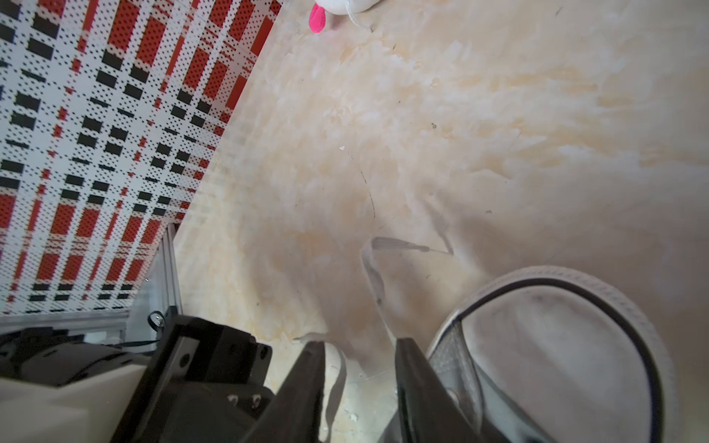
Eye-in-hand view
Judging by eye, pixel (277, 122) is 35.4 centimeters from the camera.
Judging by eye, pixel (364, 83) is 25.6 centimeters from the camera.
Judging by eye, pixel (650, 372) is 8.4 centimeters from the camera.
